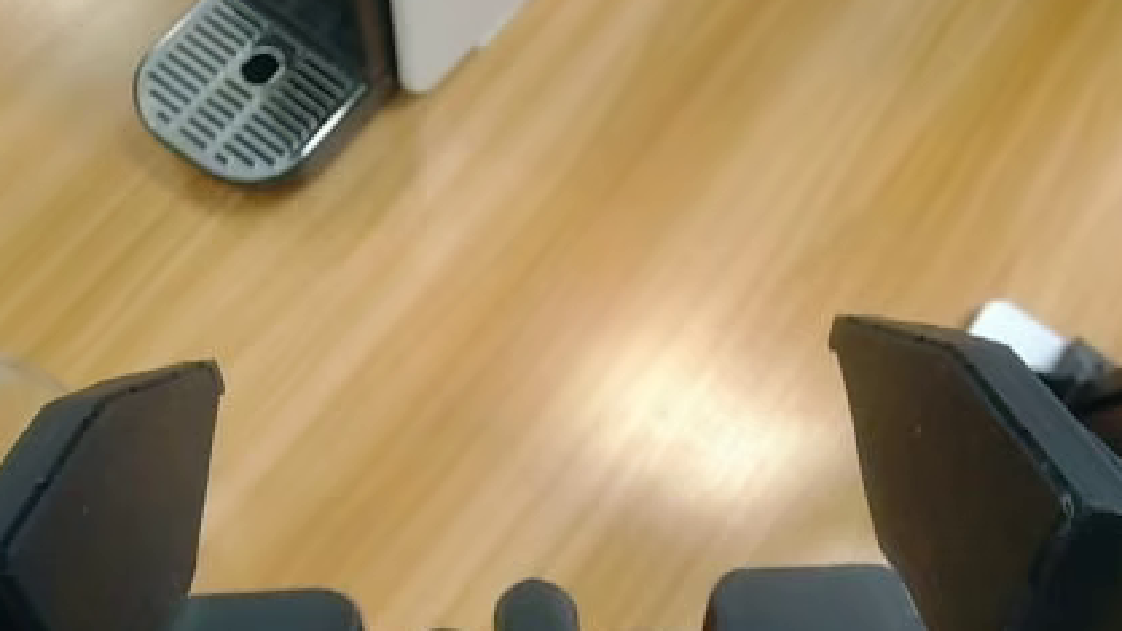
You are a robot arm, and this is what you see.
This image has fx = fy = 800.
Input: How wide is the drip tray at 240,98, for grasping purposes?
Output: ~8.1 centimeters
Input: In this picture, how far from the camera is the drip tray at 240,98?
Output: ~33.8 centimeters
